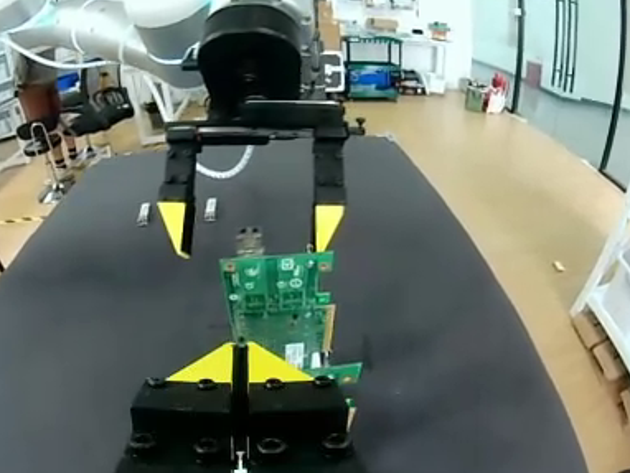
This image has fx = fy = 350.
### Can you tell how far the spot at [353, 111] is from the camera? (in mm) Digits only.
3260

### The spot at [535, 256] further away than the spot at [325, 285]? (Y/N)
Y

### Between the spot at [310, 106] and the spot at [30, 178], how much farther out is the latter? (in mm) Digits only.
2080

